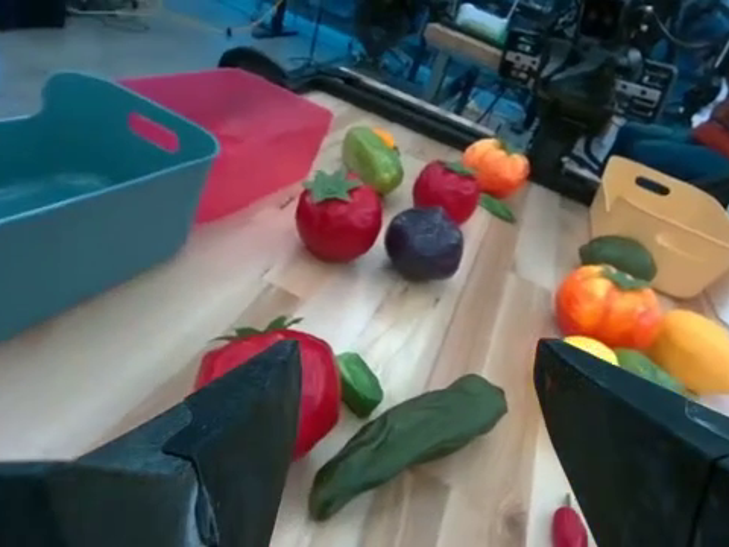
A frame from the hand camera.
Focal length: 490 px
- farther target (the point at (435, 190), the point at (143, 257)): the point at (435, 190)
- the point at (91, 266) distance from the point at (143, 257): 1.5 inches
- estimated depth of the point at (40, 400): 9.1 inches
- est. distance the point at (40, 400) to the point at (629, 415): 9.9 inches
